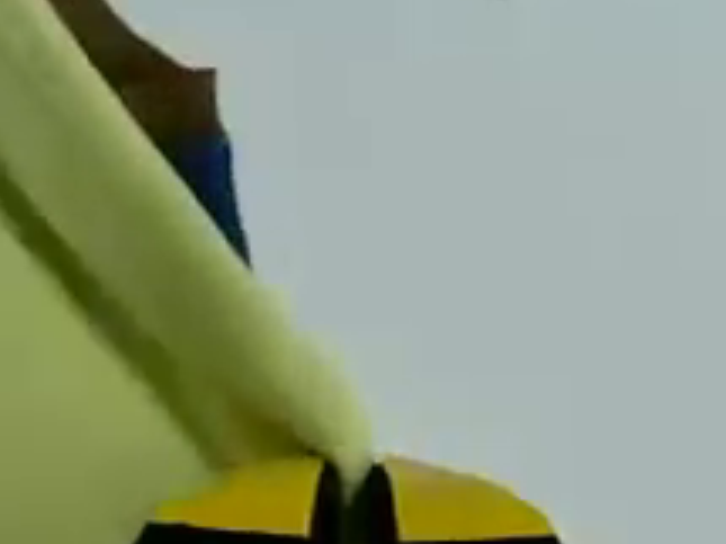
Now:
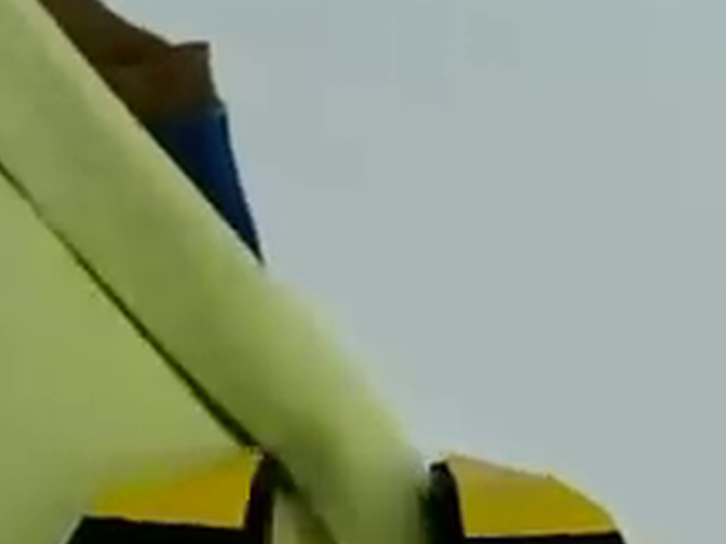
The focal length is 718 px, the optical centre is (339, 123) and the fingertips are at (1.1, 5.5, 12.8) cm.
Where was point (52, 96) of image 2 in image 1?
[64, 111]
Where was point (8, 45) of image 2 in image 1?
[20, 50]
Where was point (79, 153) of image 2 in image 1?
[90, 175]
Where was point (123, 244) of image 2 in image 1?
[125, 268]
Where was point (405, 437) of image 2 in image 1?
[372, 449]
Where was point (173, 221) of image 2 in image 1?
[176, 253]
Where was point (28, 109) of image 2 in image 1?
[39, 123]
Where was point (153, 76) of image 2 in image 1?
[164, 99]
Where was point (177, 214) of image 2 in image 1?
[179, 247]
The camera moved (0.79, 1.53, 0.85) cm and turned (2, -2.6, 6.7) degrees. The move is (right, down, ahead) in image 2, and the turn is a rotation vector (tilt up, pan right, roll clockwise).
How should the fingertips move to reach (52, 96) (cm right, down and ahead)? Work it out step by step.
In image 1: (64, 111)
Lens distortion: large, but it has little effect on this depth
With the camera's turn undone = (64, 111) rotated by (-2, 2.6, -6.7) degrees = (102, 166)
Disparity in y = 166 - 96 = 70 px
Pixels from centre = 166 - 123 = 43 px
Depth = (focal length * move down - pixels from centre * move ahead) / disparity = (718 * 1.53 - 43 * 0.85) / 70 = (1098.54 - 36.55) / 70 = 1061.99 / 70 = 15.2 cm
Right of the camera ~ -6.4 cm
Down from the camera ~ -0.6 cm
From the fingertips = (right, down, depth) - fingertips = (-6.4, -0.6, 15.2) - (1.1, 5.5, 12.8) = (-7.5, -6.1, 2.4) cm
Is that point where the fingertips would close? no
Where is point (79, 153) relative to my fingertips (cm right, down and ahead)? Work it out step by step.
In image 1: (90, 175)
Lens distortion: small
With the camera's turn undone = (90, 175) rotated by (-2, 2.6, -6.7) degrees = (134, 226)
Disparity in y = 226 - 153 = 73 px
Pixels from centre = 226 - 123 = 103 px
Depth = (focal length * move down - pixels from centre * move ahead) / disparity = (718 * 1.53 - 103 * 0.85) / 73 = (1098.54 - 87.55) / 73 = 1010.99 / 73 = 13.8 cm
Right of the camera ~ -5.3 cm
Down from the camera ~ 0.6 cm
From the fingertips = (right, down, depth) - fingertips = (-5.3, 0.6, 13.8) - (1.1, 5.5, 12.8) = (-6.4, -4.9, 1.0) cm
Is that point where the fingertips would close? no
